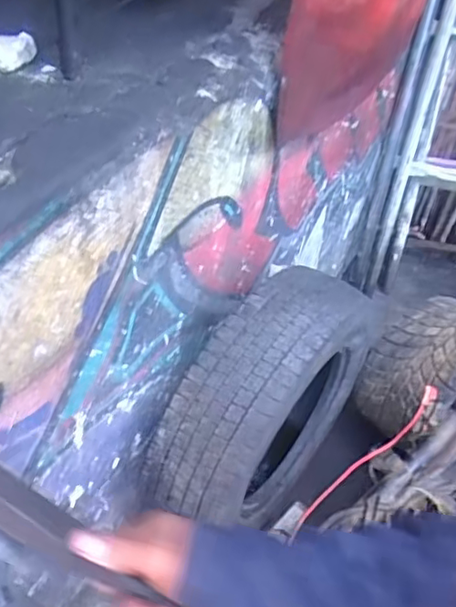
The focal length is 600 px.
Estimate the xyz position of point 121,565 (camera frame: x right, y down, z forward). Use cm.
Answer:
(-7.2, 17.8, 40.0)

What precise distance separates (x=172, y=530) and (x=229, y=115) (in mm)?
814

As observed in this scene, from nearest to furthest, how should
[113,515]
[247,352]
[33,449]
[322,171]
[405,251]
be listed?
[33,449] → [247,352] → [113,515] → [322,171] → [405,251]

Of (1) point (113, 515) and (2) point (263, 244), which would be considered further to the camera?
(2) point (263, 244)

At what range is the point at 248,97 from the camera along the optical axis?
1.108m

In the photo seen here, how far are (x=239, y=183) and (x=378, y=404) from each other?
0.755 meters

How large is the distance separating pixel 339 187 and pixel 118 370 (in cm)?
115.6

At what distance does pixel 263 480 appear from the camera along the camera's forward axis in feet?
5.096

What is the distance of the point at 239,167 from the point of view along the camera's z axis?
1176mm

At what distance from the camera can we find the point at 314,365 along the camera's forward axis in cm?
109.9

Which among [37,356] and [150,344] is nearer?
[37,356]

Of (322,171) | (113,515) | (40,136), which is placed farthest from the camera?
(322,171)

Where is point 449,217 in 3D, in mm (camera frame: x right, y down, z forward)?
(924, -359, 2519)

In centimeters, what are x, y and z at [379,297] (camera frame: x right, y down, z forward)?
(60.5, -2.3, 238.8)

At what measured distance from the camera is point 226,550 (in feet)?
1.316

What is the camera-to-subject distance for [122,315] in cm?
99.4

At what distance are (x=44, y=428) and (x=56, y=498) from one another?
210mm

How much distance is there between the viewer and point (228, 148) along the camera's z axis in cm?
109.4

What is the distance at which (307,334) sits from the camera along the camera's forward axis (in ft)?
3.636

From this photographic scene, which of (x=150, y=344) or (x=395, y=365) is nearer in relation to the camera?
(x=150, y=344)

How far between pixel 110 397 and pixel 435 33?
1785mm

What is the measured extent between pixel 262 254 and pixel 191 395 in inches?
19.78

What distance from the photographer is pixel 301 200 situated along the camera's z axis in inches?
62.53
